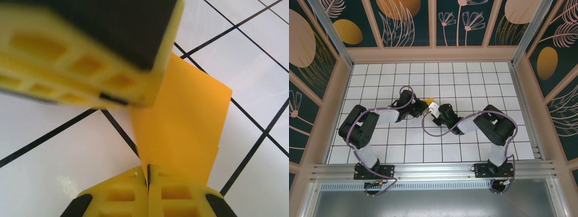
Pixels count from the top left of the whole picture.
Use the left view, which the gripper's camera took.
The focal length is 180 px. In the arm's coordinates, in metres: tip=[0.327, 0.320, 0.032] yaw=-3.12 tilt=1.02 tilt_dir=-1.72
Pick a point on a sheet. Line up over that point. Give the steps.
Sheet: at (185, 131)
Going straight down, the gripper lands at: (139, 182)
Gap right in the picture: about 0.035 m
Gap up in the picture: about 0.035 m
Picture right, in the arm's axes = (cos(yaw), sin(yaw)) = (cos(-3.12), sin(-3.12)) = (-1.000, -0.022)
Picture up, in the arm's axes = (-sin(yaw), cos(yaw)) = (0.022, -1.000)
Move = gap right * picture right + gap up * picture up = 0.035 * (-1.000, -0.022) + 0.035 * (0.022, -1.000) = (-0.034, -0.036) m
Target = tip + move = (0.327, 0.320) + (-0.034, -0.036) = (0.293, 0.284) m
Length of the move = sqrt((-0.034)^2 + (-0.036)^2) = 0.050 m
Lined up to begin with (within 0.02 m)? 0.050 >= 0.02, so no
